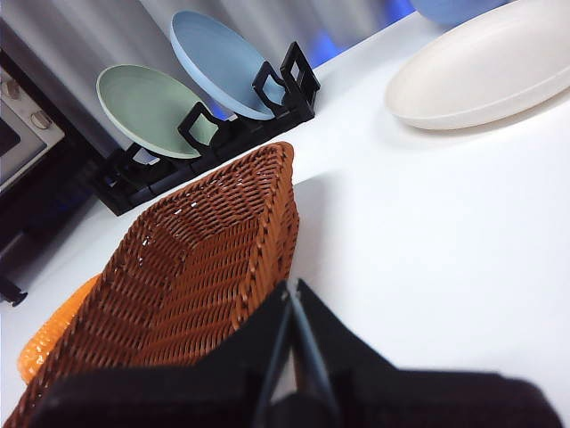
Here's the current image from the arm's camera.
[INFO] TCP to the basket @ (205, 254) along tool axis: 254 mm
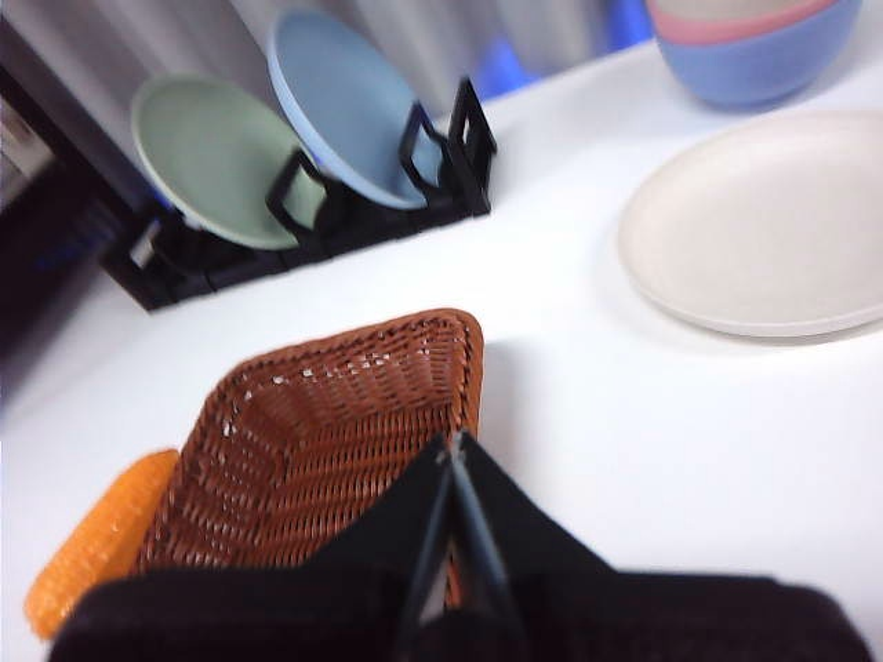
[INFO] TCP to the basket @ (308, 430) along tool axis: 275 mm
